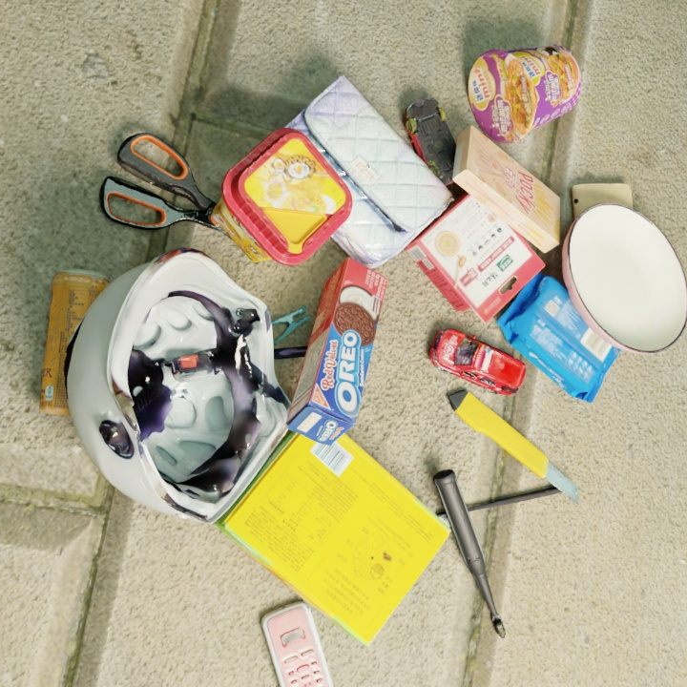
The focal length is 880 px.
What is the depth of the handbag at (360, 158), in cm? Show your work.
Edges: (297, 114), (413, 239)
Actual size ≈ 19.3 cm
Size in pixels = √((413 - 297)² + (239 - 114)²) = 171 px
Distance = focal length · actual size / size in pixels = 880 · 19.3 / 171 = 99.3 cm
